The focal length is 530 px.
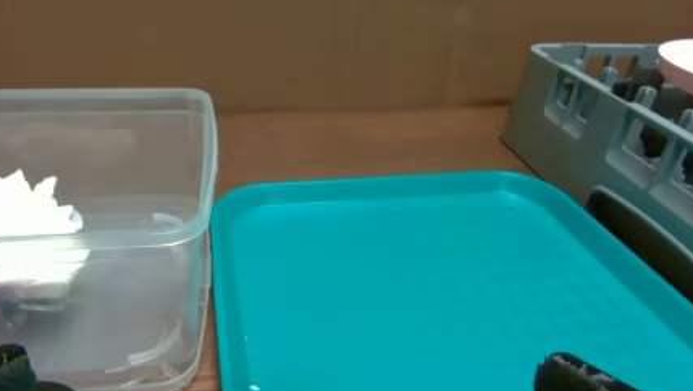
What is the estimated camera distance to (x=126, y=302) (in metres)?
0.240

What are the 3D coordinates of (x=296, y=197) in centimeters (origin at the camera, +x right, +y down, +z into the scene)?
(-4.3, 0.2, 44.2)

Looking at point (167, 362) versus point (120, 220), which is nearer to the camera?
point (167, 362)

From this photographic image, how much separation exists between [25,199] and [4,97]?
81 mm

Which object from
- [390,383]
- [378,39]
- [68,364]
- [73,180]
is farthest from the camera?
[378,39]

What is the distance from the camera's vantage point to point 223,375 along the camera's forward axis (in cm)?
27.5

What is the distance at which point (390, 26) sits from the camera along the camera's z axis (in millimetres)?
599

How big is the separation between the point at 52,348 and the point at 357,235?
23.3 cm

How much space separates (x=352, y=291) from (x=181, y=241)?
16.1 centimetres

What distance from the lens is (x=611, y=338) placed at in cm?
34.9

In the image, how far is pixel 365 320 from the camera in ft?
1.104

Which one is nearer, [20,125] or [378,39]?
[20,125]

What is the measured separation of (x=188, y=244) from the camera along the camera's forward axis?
0.228m

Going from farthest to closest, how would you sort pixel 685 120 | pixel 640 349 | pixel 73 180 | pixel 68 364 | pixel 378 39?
pixel 378 39
pixel 685 120
pixel 73 180
pixel 640 349
pixel 68 364

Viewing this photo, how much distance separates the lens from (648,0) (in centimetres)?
66.8

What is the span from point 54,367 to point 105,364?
0.025 metres

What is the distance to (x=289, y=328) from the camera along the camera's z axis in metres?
0.324

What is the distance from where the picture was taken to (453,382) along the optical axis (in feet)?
0.999

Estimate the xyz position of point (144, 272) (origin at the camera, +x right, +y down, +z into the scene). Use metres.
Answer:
(-0.092, 0.035, 0.230)

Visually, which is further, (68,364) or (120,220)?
(120,220)

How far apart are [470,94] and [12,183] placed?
524 mm

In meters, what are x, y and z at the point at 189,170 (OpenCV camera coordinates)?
(-0.121, -0.019, 0.393)

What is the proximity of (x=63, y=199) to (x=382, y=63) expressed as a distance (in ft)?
1.257
